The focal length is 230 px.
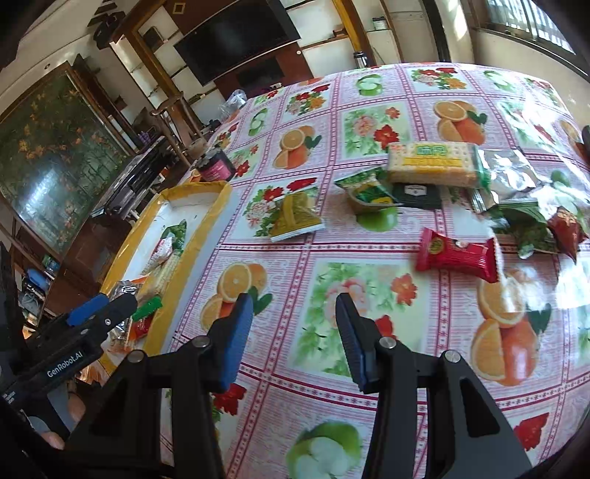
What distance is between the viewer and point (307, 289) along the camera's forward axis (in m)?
0.186

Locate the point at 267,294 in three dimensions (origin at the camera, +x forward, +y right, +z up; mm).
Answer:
(201, -23, -46)

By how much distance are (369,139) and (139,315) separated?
1.153 ft

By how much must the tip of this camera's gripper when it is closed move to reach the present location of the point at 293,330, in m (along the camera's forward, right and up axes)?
(0.039, 0.000, -0.032)

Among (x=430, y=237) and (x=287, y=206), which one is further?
(x=287, y=206)

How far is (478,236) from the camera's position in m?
0.142

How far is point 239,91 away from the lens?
2029mm

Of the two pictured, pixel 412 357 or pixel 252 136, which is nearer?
pixel 412 357

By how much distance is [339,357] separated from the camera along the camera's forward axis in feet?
0.467

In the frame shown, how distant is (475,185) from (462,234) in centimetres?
4.9

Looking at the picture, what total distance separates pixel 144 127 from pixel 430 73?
3.655 meters

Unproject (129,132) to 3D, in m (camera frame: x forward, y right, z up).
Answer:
(2.377, -2.369, 1.612)

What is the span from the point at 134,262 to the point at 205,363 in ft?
1.160

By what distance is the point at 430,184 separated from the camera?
179 millimetres

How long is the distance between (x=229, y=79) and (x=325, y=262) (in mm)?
2639

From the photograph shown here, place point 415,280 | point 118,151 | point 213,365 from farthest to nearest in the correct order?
point 118,151 → point 415,280 → point 213,365

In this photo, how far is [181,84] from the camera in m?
2.037

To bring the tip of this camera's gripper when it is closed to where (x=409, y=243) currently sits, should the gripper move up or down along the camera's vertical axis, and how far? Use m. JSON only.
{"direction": "up", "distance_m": 0.036}

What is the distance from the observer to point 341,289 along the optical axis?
0.567 feet

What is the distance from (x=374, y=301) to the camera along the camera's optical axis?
156 millimetres

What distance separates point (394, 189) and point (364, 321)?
0.150m

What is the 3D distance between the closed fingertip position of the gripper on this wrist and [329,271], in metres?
0.066

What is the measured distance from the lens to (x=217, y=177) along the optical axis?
35.7cm

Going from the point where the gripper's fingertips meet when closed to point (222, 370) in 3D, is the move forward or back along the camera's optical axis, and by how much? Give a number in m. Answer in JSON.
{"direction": "back", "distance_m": 0.062}

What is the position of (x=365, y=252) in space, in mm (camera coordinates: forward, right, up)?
(183, 60, -8)

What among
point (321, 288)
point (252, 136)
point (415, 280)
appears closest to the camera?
point (415, 280)

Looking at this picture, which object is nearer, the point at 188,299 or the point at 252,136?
the point at 188,299
